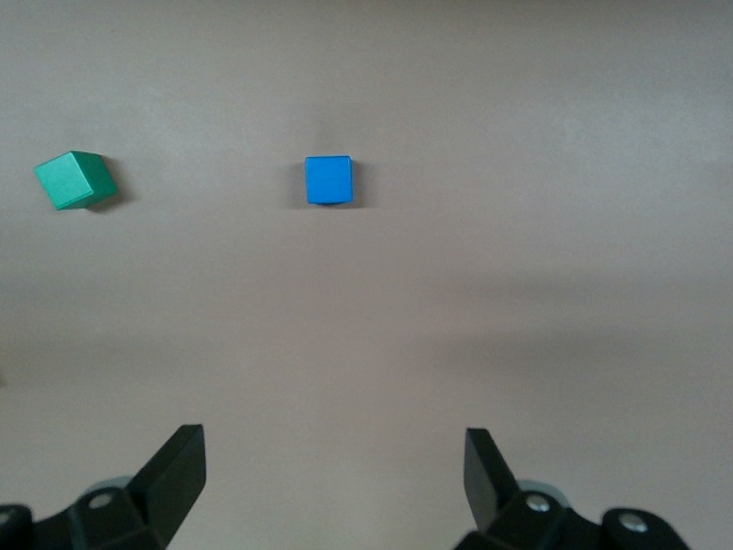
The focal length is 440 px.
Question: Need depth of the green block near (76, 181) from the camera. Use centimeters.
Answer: 47.7

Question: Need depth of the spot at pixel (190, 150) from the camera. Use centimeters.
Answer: 52.1

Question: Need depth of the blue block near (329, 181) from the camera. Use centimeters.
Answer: 47.6

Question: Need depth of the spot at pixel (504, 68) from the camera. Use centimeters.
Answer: 50.8

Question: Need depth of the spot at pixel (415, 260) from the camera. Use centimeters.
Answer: 54.8

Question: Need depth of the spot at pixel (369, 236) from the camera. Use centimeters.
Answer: 54.2

